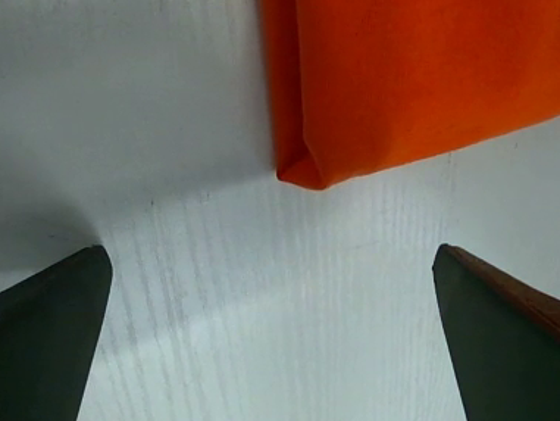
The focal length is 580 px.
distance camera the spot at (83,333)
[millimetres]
132

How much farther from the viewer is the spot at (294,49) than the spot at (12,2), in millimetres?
31

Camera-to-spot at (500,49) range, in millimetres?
153

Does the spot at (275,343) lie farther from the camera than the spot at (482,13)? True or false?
true

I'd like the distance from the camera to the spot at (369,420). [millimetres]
257

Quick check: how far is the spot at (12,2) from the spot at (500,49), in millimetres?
118

